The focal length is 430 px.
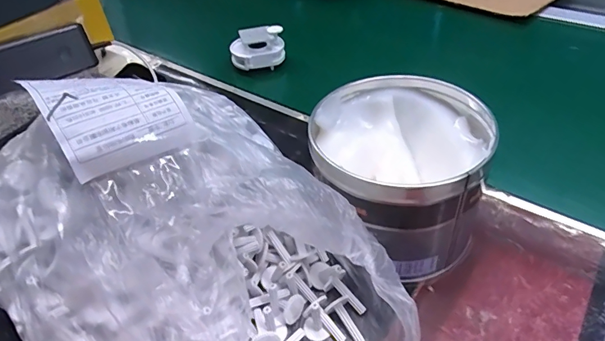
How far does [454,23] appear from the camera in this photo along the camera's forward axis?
0.69 meters

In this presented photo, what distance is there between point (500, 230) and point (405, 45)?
523 millimetres

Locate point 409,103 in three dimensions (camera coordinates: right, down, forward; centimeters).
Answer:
(8.7, -5.5, 34.8)

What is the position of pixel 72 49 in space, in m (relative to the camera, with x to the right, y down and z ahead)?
(-0.260, -0.137, 0.483)

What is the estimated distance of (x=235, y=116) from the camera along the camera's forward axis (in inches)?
13.55

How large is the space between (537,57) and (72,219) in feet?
2.24

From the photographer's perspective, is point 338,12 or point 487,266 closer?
point 487,266

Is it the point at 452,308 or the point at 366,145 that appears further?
the point at 366,145

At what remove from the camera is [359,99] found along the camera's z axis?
1.153 ft

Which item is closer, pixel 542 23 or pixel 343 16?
pixel 542 23

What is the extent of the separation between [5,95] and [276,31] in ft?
1.03

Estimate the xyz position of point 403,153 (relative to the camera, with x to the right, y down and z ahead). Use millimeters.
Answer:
(81, -14, 345)

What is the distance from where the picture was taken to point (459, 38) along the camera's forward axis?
698 mm

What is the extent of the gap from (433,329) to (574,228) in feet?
0.53

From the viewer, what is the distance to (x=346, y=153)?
1.066ft

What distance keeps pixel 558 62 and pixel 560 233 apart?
1.415 feet

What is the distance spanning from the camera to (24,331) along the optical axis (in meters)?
0.26

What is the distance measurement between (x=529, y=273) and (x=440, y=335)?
3.48 inches

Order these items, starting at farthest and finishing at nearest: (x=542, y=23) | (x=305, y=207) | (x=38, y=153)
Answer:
1. (x=542, y=23)
2. (x=38, y=153)
3. (x=305, y=207)

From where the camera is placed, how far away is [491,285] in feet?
1.02

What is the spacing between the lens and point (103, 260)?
233mm

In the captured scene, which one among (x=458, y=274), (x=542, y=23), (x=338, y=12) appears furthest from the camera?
(x=338, y=12)

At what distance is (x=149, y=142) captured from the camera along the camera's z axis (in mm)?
252
